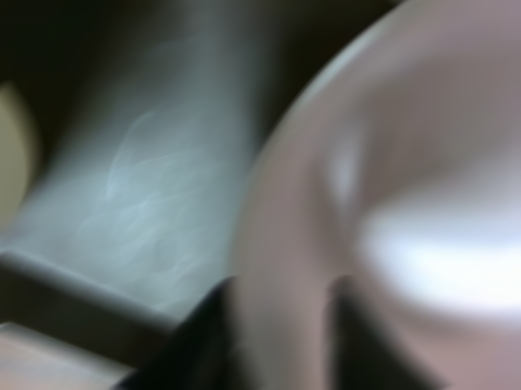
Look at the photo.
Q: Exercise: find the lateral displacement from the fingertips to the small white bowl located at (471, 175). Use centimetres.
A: right by 5.2
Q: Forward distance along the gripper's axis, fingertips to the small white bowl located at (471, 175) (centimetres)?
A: 2.2
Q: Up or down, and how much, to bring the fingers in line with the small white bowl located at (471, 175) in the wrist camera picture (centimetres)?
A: up by 2.8
